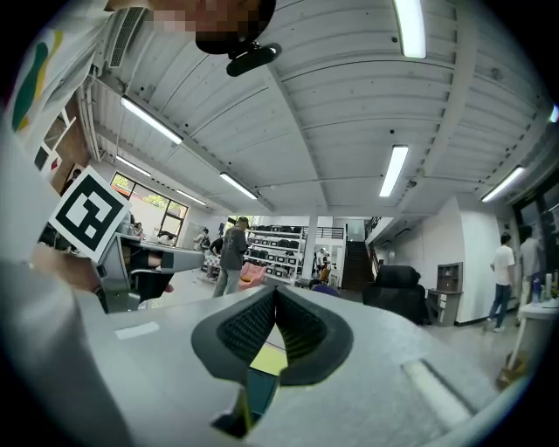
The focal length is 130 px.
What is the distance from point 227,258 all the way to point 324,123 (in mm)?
2294

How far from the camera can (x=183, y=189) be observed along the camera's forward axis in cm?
409.8

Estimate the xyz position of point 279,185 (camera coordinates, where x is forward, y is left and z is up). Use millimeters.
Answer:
(2832, -41, 780)

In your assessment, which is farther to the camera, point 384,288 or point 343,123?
point 343,123

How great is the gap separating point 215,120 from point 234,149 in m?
0.65

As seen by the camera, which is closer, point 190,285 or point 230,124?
point 230,124

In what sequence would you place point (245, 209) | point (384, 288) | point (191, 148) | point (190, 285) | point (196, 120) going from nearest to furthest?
point (384, 288) < point (196, 120) < point (191, 148) < point (190, 285) < point (245, 209)

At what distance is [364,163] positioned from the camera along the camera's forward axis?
1.87 metres

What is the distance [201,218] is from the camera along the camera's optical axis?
5.18 m

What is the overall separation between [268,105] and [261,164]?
1237 mm

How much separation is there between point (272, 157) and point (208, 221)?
14.493 feet

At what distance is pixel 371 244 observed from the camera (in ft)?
16.83

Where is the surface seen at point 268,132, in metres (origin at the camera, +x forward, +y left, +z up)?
(1.745, 0.127, 1.319)

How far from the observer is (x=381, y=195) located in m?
1.99

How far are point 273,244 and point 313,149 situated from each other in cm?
259.1

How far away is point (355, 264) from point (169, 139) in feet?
24.55

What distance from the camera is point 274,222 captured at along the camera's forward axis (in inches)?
219.19

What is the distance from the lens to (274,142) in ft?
6.30

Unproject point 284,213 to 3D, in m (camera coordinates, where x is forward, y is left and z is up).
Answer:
(4.231, -0.228, 0.248)

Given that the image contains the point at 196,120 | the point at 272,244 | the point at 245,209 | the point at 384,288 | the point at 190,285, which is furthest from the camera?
the point at 245,209

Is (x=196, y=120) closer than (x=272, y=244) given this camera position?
Yes

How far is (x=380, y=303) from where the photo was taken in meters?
0.72

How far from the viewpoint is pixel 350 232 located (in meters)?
5.84
